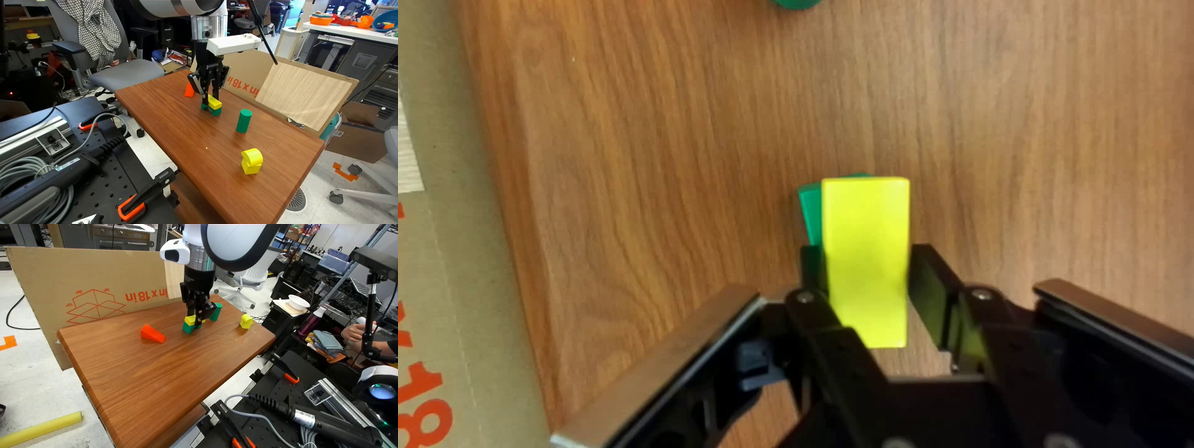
- Please report the distance between the lens and the green block located at x=810, y=209. In m, please. Leave out the unit.
= 0.176
- Quick one: the spot at x=677, y=145 nearer the lens than the spot at x=900, y=306?
= no
- How far from the camera would you say the spot at x=1014, y=331 is, in m? Leave out the unit.
= 0.100
- Of the two, the spot at x=699, y=263 and the spot at x=504, y=395, which one is farther back?
= spot at x=504, y=395
